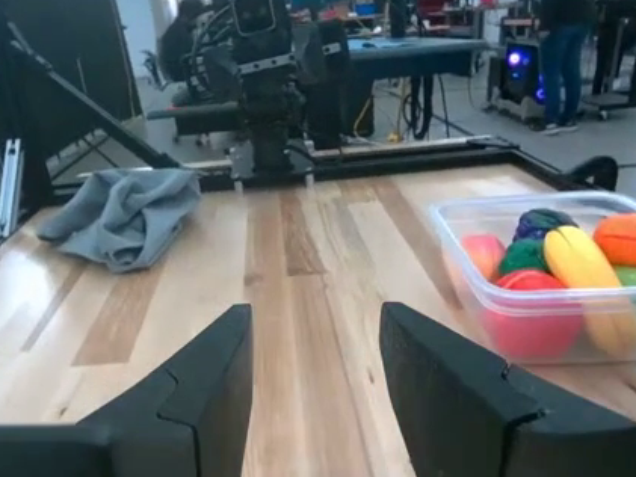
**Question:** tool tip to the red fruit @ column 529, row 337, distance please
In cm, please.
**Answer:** 26.3

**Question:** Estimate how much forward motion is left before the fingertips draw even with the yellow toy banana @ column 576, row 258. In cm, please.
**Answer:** 20.6

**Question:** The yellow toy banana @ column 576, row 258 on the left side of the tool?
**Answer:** No

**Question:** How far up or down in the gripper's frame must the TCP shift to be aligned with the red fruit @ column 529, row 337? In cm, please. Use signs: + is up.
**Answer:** -11.6

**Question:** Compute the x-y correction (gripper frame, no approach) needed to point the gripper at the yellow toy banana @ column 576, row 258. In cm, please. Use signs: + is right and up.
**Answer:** 19.5, -7.3

